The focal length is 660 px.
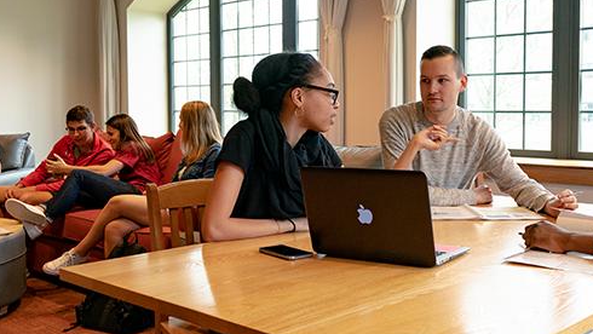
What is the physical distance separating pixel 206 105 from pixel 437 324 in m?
2.92

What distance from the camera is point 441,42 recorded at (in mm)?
4560

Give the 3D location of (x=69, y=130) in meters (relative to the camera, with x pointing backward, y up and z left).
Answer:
(-4.60, 0.26, 1.52)

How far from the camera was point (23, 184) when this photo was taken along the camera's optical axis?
4781mm

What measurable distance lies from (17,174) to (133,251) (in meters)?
2.15

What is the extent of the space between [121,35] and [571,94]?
4.78 m

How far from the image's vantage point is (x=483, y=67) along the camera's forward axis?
15.0 ft

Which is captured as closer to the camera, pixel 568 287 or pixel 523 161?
pixel 568 287

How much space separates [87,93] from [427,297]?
6822mm

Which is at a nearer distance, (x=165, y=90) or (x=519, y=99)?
(x=519, y=99)

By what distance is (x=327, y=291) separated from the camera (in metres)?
1.27

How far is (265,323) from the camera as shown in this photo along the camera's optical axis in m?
1.09

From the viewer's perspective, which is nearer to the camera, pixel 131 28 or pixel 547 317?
pixel 547 317

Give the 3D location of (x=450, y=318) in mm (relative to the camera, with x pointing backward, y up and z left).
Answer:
(-1067, -247, -252)

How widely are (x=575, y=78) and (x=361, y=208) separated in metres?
3.11

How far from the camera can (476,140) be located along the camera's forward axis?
255 cm

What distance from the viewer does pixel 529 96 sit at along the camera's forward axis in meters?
4.30

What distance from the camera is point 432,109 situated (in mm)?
2543

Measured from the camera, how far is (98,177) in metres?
4.15

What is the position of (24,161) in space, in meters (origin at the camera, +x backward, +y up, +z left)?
(-5.68, 0.05, 2.23)

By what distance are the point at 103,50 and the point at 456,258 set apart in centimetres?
620

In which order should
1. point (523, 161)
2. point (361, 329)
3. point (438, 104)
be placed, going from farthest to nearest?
point (523, 161)
point (438, 104)
point (361, 329)

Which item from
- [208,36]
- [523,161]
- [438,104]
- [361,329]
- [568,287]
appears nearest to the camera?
[361,329]
